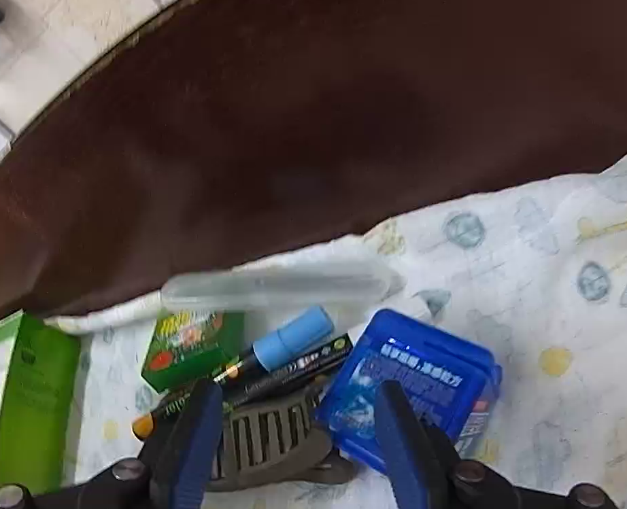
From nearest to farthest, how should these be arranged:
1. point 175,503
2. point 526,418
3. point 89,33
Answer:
point 175,503 → point 526,418 → point 89,33

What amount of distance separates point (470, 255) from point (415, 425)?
4.79 inches

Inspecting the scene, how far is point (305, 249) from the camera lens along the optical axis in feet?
0.763

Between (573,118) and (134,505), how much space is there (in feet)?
0.719

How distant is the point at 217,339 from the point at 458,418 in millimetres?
138

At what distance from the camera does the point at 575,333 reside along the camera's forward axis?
0.159m

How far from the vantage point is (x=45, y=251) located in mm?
254

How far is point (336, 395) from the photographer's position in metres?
0.144

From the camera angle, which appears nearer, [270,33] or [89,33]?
[270,33]

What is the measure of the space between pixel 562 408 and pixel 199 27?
212 mm

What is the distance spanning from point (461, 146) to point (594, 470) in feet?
0.512

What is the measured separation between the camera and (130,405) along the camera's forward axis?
25.9 cm

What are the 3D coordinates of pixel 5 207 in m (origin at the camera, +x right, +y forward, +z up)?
(-0.198, 0.216, 0.035)

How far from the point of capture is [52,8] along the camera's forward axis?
0.532 meters

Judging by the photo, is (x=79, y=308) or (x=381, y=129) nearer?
(x=381, y=129)

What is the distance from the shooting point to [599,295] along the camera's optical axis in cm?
16.2

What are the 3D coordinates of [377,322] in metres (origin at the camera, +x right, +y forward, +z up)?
(0.024, 0.154, -0.025)

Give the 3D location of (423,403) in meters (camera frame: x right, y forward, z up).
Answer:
(0.037, 0.129, -0.049)

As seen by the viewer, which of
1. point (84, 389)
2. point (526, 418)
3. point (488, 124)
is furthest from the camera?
point (84, 389)

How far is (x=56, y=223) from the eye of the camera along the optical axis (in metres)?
0.231

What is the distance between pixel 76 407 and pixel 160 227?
18.2cm

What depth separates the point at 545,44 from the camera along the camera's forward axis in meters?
0.137

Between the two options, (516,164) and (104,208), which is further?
(104,208)
